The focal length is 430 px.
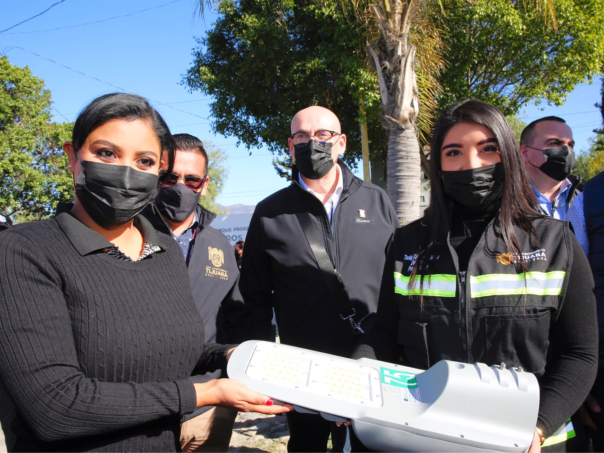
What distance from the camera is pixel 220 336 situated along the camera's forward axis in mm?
2695

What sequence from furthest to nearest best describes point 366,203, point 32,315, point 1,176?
point 1,176, point 366,203, point 32,315

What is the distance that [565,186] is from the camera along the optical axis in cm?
380

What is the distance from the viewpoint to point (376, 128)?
598 inches

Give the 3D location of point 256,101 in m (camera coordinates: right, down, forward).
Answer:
(-1.46, -4.05, 13.95)

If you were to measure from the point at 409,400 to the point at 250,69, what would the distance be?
13179 mm

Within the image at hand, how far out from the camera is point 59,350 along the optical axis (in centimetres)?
134

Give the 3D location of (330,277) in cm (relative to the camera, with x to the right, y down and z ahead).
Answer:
(18, 31, 264)

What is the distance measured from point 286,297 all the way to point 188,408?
133cm

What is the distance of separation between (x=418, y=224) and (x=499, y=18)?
11.7 metres

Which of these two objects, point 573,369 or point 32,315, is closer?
point 32,315

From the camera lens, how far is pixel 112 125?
1620 mm

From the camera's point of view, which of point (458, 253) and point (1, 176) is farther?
point (1, 176)

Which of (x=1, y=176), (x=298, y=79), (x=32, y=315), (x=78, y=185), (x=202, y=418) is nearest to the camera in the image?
(x=32, y=315)

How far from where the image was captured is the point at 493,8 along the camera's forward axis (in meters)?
11.2

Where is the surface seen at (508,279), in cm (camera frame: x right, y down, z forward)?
(79, 20, 166)

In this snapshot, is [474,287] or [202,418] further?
[202,418]

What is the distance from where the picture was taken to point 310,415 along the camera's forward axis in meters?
2.66

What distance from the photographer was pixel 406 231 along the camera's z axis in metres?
2.03

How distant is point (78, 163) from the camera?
1.63 meters

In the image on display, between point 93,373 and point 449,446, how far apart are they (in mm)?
1189

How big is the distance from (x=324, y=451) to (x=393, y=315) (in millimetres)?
1380

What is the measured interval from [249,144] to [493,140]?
13.7 metres
